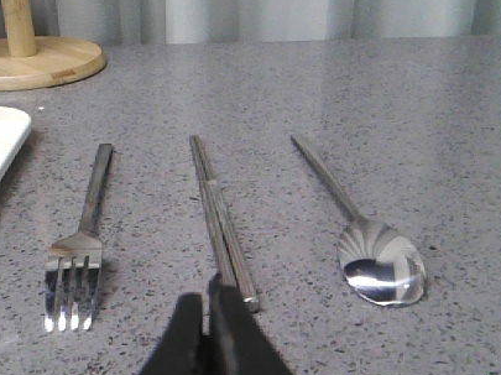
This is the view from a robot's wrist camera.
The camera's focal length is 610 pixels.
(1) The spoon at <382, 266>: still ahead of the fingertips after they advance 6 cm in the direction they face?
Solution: yes
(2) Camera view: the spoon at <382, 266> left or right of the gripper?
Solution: right
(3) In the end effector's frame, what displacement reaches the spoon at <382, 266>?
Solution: 7.6 cm to the right, then 6.2 cm down, then 13.6 cm forward
